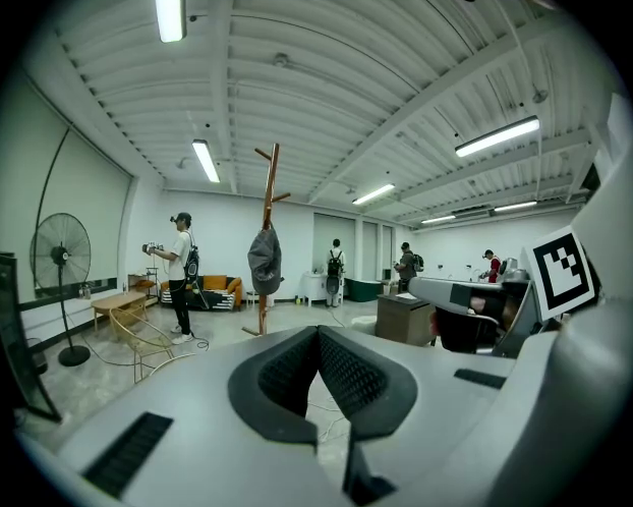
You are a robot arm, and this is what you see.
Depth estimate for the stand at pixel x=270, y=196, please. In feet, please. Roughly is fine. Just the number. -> 3
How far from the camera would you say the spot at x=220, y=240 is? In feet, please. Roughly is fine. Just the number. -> 14
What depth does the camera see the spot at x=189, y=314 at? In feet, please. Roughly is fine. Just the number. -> 11
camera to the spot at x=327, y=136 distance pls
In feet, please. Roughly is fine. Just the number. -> 8
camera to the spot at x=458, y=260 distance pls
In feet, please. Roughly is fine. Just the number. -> 17
